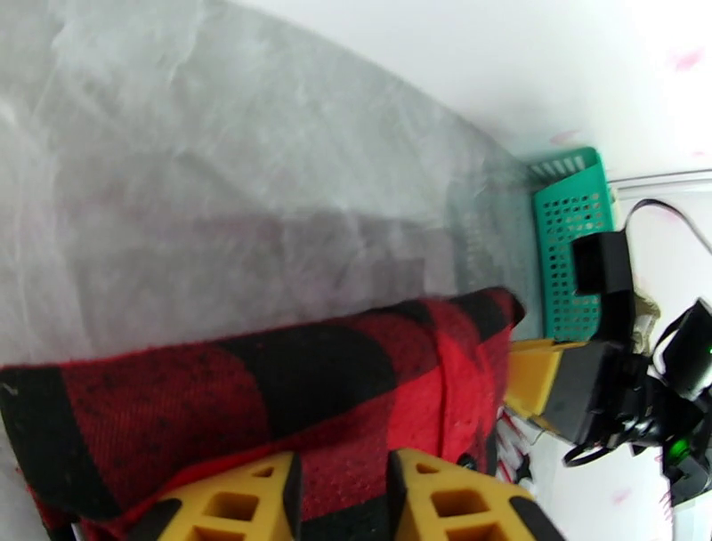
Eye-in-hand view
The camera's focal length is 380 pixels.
Please tell me whether the point at (101,199) or the point at (295,294) is farther from the camera.
=> the point at (295,294)
From the camera, how far is the point at (320,483), in millimeters?
=> ~92mm
Estimate depth: the point at (165,104). Answer in millimeters.
=> ~95mm
What's the z-distance of the point at (261,127) from the camera, in millimeters?
=> ~122mm
How far away from the viewer does the point at (488,114) sit, in millimeters?
=> ~262mm
Where along the depth axis is the point at (231,367), counting from the camera, in millimeters?
=> ~84mm
